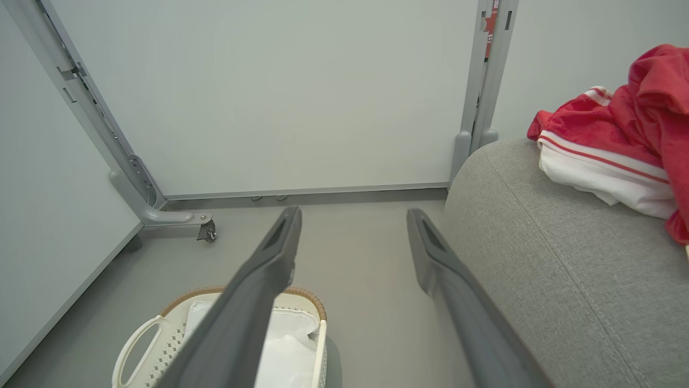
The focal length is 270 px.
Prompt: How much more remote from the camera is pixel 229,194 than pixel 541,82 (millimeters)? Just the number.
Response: 250

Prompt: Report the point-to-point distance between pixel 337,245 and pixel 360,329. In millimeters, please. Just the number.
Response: 236

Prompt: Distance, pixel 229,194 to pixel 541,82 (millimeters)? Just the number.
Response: 914

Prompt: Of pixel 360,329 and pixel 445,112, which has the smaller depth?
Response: pixel 360,329

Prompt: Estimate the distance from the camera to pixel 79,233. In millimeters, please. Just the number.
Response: 592

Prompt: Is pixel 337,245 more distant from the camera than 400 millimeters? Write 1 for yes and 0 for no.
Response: 1

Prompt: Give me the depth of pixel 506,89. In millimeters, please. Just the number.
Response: 621

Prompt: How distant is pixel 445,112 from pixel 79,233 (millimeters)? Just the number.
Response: 927

